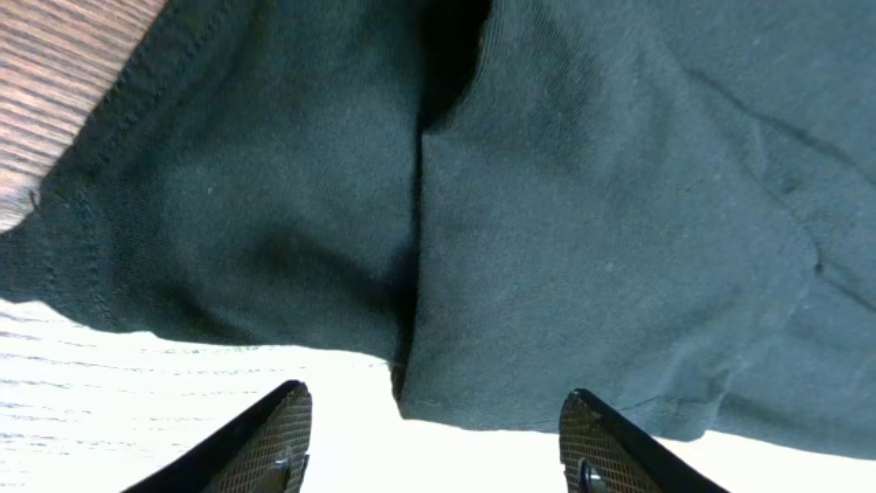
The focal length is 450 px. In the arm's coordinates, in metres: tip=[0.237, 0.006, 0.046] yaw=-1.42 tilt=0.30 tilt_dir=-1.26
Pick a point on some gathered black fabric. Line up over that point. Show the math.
Gathered black fabric: at (527, 196)
Spot straight below the gripper: (392, 300)
Error right in the picture ≈ 0.041 m
Error up in the picture ≈ 0.030 m
Picture right, in the arm's axes = (cos(yaw), sin(yaw)) = (cos(-1.42), sin(-1.42)) = (0.150, -0.989)
Picture up, in the arm's axes = (-sin(yaw), cos(yaw)) = (0.989, 0.150)
Move = error right * picture right + error up * picture up = 0.041 * (0.150, -0.989) + 0.030 * (0.989, 0.150) = (0.036, -0.036) m
Goal = tip + move = (0.237, 0.006) + (0.036, -0.036) = (0.273, -0.030) m
Length of the move = sqrt(0.036^2 + (-0.036)^2) = 0.051 m
Lined up already (within 0.02 m)? 0.051 >= 0.02, so no
